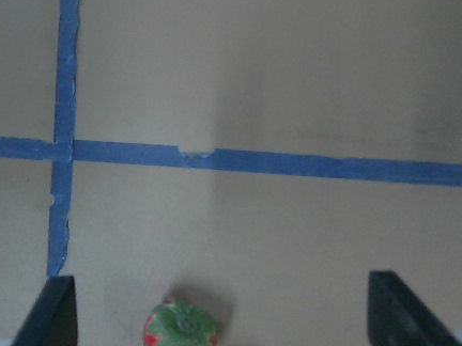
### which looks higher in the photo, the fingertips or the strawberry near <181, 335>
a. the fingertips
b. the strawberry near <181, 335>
a

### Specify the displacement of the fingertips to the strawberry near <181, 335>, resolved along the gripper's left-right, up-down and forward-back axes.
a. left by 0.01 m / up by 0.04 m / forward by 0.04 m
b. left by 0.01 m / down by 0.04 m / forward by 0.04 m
b

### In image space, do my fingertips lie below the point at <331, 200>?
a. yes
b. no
a

